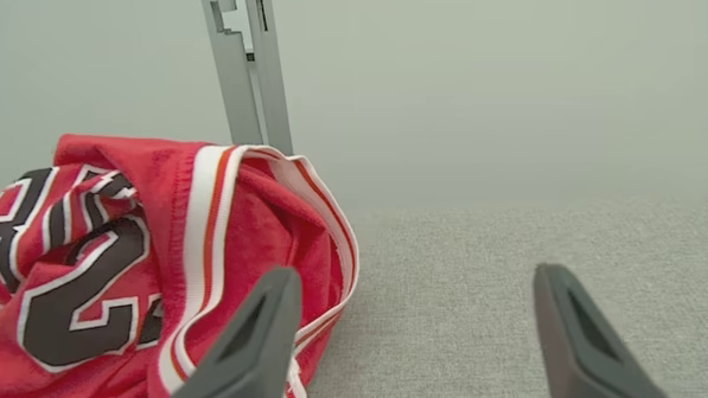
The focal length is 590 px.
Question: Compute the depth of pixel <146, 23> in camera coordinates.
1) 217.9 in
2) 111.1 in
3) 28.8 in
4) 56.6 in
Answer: 3) 28.8 in

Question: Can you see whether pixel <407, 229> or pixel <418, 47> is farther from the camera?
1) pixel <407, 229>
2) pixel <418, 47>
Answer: 2) pixel <418, 47>

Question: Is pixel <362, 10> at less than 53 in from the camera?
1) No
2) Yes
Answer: 2) Yes

